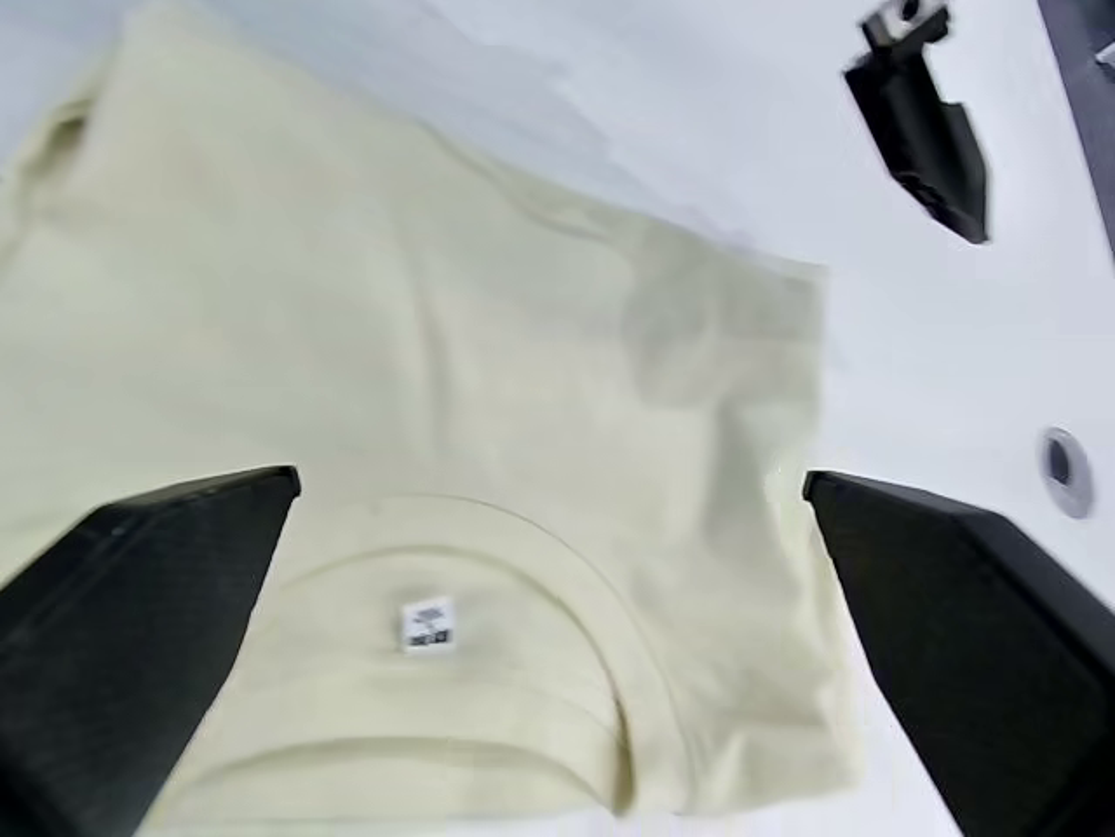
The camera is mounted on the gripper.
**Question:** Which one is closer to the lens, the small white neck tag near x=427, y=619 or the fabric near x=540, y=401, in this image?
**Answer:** The small white neck tag, by the look of it.

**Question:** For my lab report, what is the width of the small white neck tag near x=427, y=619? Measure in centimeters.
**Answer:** Somewhere near 1.6 cm.

